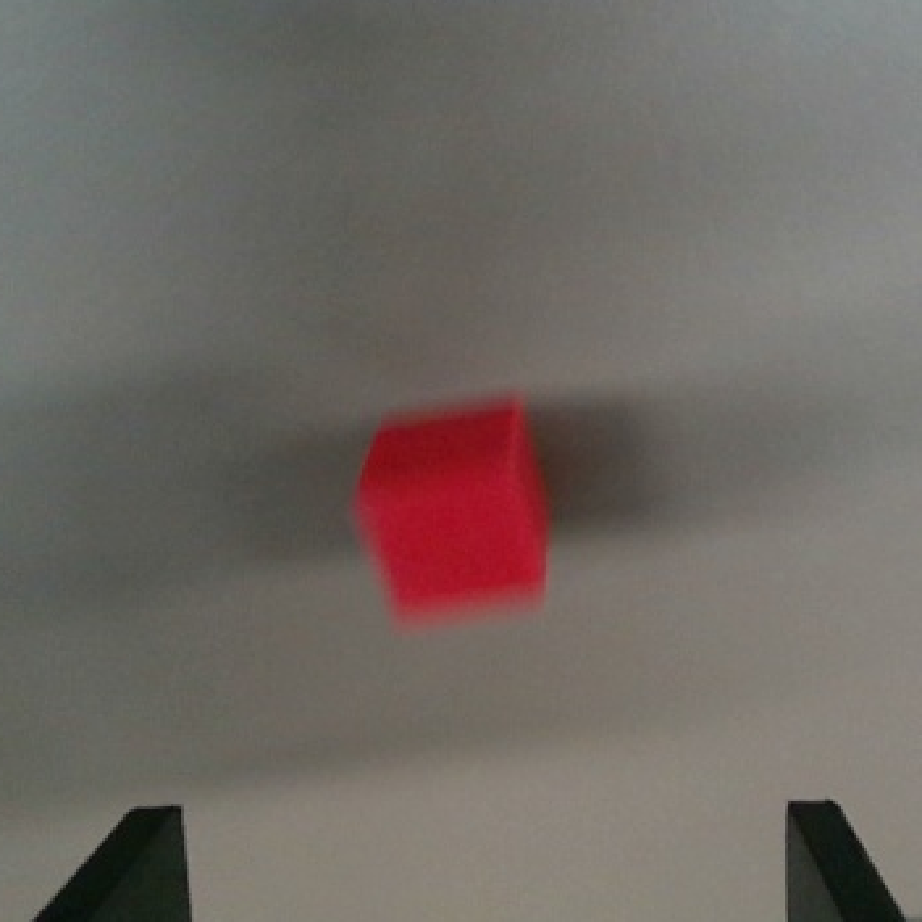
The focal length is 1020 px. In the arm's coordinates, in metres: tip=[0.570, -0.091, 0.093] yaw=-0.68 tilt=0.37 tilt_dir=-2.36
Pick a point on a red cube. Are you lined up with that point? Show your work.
Red cube: pixel (453, 508)
Going straight down, the gripper lands at: (515, 571)
Gap right in the image ≈ -0.013 m
Gap up in the image ≈ 0.016 m
Image right, in the arm's axes = (cos(yaw), sin(yaw)) = (cos(-0.68), sin(-0.68)) = (0.778, -0.629)
Image up, in the arm's axes = (-sin(yaw), cos(yaw)) = (0.629, 0.778)
Move = gap right × image right + gap up × image up = -0.013 × (0.778, -0.629) + 0.016 × (0.629, 0.778) = (0.000, 0.021) m
Target = tip + move = (0.570, -0.091) + (0.000, 0.021) = (0.570, -0.070) m
Length of the move = √(0.000² + 0.021²) = 0.021 m
Lined up (within 0.02 m)? 0.021 ≥ 0.02, so no
